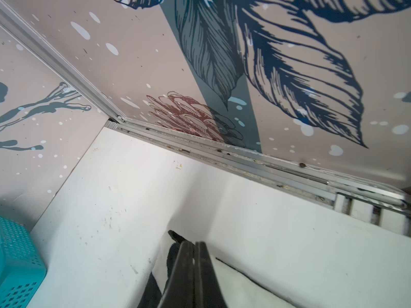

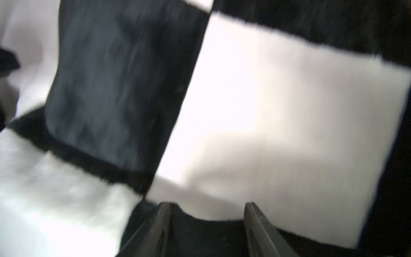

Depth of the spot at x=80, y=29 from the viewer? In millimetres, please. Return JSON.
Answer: {"answer_mm": 119}
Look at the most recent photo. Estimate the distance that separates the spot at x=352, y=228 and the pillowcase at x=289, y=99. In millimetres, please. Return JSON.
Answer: {"answer_mm": 93}
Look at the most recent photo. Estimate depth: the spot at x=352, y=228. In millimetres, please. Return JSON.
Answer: {"answer_mm": 99}
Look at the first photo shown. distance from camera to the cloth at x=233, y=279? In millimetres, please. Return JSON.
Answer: {"answer_mm": 251}
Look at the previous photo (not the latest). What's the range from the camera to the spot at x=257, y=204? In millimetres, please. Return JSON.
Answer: {"answer_mm": 290}
